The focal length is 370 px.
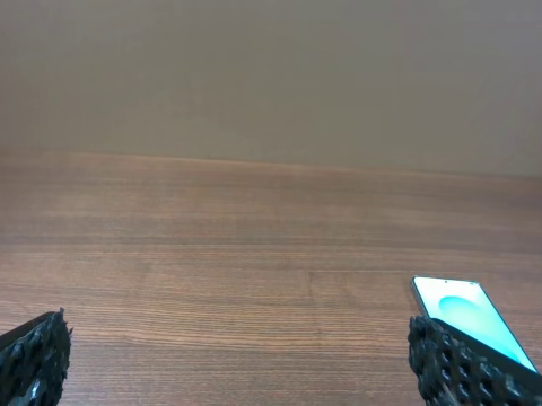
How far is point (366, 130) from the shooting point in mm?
621

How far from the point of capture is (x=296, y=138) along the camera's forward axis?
0.619 m

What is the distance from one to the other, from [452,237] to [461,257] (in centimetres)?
4.4

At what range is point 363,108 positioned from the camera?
23.71 inches

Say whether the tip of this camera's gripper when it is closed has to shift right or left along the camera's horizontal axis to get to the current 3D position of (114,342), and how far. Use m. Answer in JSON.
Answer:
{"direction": "left", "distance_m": 0.119}

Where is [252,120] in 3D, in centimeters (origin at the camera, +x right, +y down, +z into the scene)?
(-3.1, -13.5, 59.8)

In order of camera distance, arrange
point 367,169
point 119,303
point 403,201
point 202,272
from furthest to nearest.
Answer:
1. point 367,169
2. point 403,201
3. point 202,272
4. point 119,303

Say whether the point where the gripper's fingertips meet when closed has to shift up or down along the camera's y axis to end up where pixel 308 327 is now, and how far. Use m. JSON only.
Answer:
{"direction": "down", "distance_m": 0.076}

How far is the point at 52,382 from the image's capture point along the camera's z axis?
0.277ft

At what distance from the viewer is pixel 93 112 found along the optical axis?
0.573 meters

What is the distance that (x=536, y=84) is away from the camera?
1.977 feet

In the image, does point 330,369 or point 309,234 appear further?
point 309,234

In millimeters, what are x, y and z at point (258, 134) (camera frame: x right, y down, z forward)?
(-22, -114, 611)

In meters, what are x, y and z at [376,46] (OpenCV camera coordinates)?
(0.157, -0.234, 0.556)

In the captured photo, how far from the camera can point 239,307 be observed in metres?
0.335

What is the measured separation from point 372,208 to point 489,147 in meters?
0.283

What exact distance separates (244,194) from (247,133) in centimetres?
13.3

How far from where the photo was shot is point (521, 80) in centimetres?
59.9

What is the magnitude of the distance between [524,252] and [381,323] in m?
0.252

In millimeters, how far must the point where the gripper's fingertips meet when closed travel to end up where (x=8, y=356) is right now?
52

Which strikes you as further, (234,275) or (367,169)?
(367,169)

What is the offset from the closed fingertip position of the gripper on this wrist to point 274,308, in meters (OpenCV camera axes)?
(0.011, 0.064, 0.245)

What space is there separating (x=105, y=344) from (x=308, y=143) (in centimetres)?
44.8

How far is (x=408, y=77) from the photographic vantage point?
58.3 centimetres

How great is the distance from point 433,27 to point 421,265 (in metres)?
0.358

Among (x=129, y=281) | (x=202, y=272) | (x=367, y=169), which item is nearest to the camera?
(x=129, y=281)

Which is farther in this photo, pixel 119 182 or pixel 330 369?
pixel 119 182
